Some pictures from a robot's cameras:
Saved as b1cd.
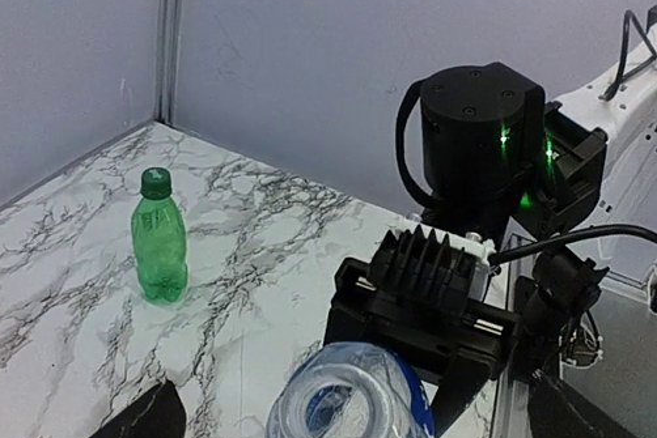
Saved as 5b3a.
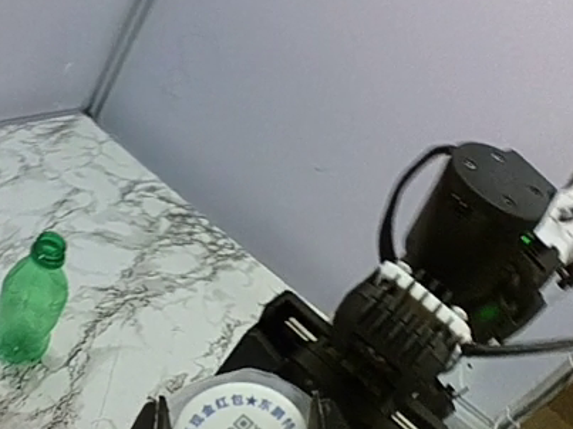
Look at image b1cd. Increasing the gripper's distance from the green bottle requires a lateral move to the right.
